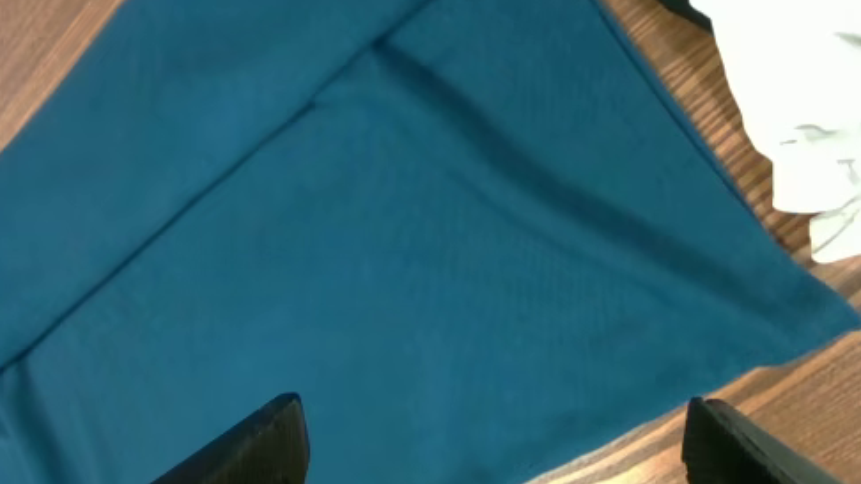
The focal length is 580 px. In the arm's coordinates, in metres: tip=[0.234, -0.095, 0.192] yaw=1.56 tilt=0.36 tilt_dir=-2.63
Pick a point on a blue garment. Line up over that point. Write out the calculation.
Blue garment: pixel (358, 194)
Going straight down, the gripper lands at: (583, 236)
Gap right in the image ~ -0.122 m
Gap up in the image ~ 0.019 m
Image right, in the arm's axes = (cos(yaw), sin(yaw)) = (cos(1.56), sin(1.56)) = (0.011, 1.000)
Image up, in the arm's axes = (-sin(yaw), cos(yaw)) = (-1.000, 0.011)
Move = gap right * image right + gap up * image up = -0.122 * (0.011, 1.000) + 0.019 * (-1.000, 0.011) = (-0.020, -0.122) m
Goal = tip + move = (0.234, -0.095) + (-0.020, -0.122) = (0.214, -0.217) m
Distance to move = sqrt((-0.020)**2 + (-0.122)**2) = 0.124 m
Lined up to begin with (within 0.02 m)? 0.124 >= 0.02, so no
